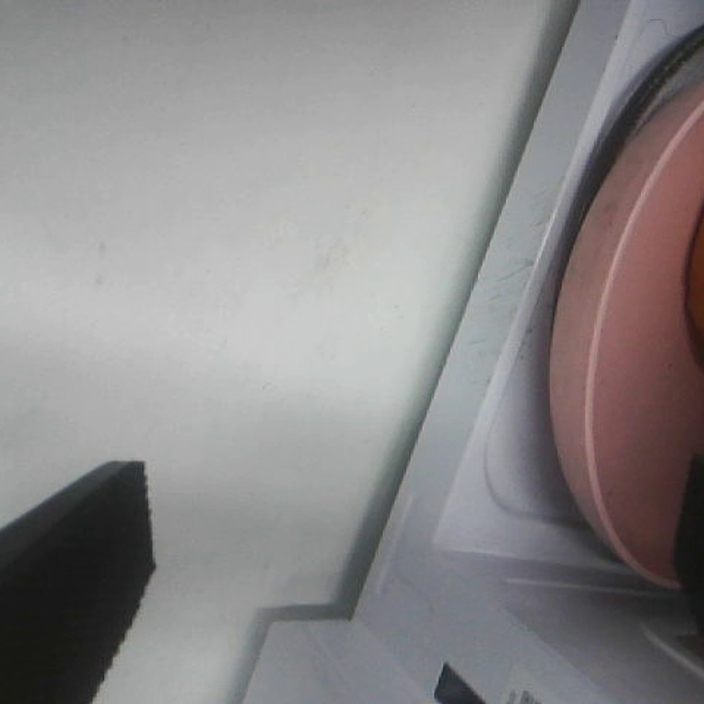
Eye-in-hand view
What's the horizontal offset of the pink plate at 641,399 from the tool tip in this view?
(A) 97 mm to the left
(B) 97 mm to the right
(B) 97 mm to the right
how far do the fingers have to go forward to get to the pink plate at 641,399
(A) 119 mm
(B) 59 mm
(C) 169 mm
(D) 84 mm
(C) 169 mm
